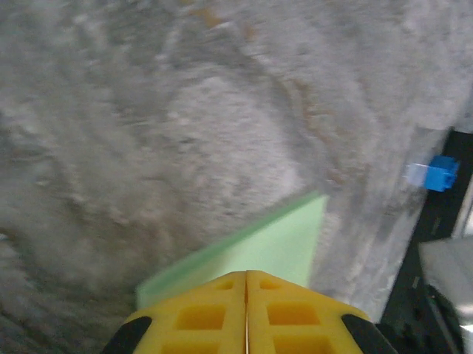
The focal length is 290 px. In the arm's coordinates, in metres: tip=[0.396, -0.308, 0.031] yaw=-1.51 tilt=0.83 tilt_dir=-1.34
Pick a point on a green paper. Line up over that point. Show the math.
Green paper: at (276, 246)
Going straight down, the gripper lands at: (214, 267)
Error right in the picture ≈ 0.038 m
Error up in the picture ≈ -0.008 m, ignoring height (the point only appears above the landing spot because of the viewpoint)
Picture right, in the arm's axes = (cos(yaw), sin(yaw)) = (cos(-1.51), sin(-1.51)) = (0.061, -0.998)
Picture up, in the arm's axes = (-sin(yaw), cos(yaw)) = (0.998, 0.061)
Move = error right × picture right + error up × picture up = 0.038 × (0.061, -0.998) + (-0.008) × (0.998, 0.061) = (-0.006, -0.038) m
Target = tip + move = (0.396, -0.308) + (-0.006, -0.038) = (0.390, -0.346) m
Distance to move = √((-0.006)² + (-0.038)²) = 0.038 m
Already lined up (within 0.02 m)? 0.038 ≥ 0.02, so no
